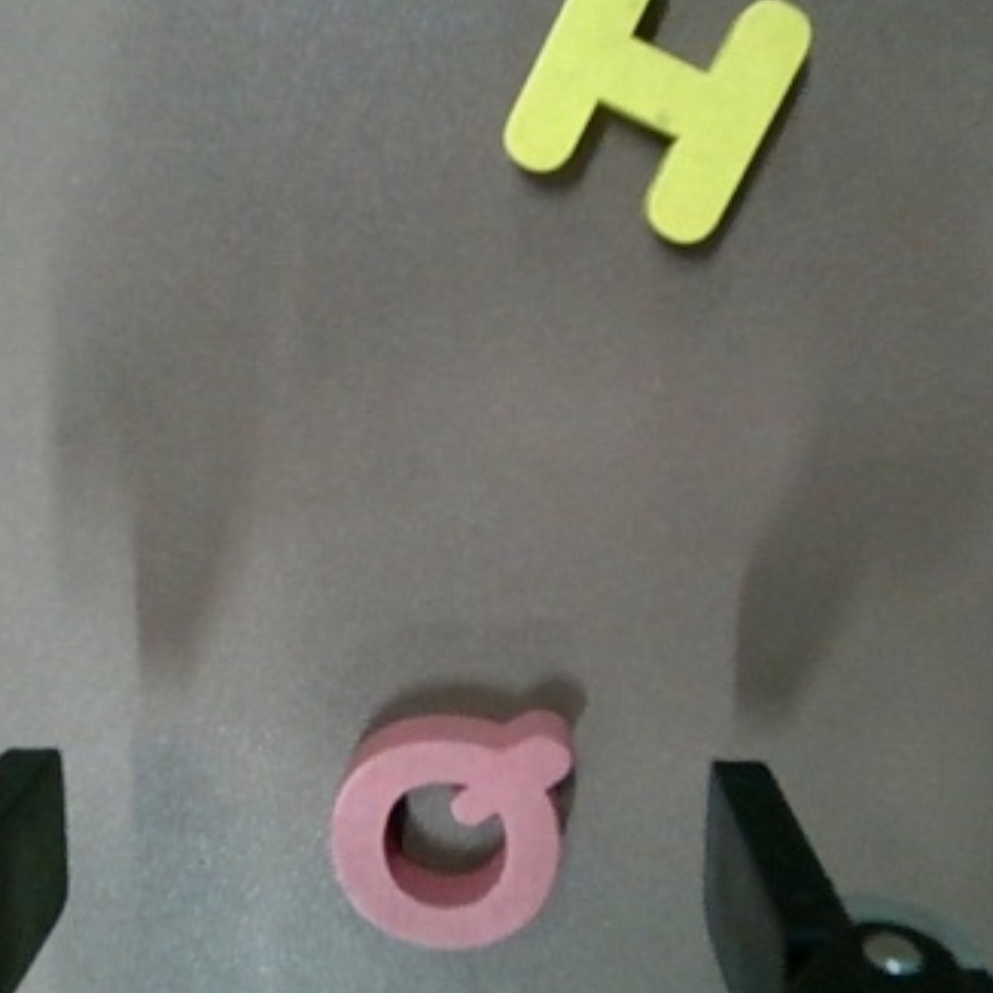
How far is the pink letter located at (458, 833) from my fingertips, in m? About 0.013 meters from the pink letter located at (458, 833).
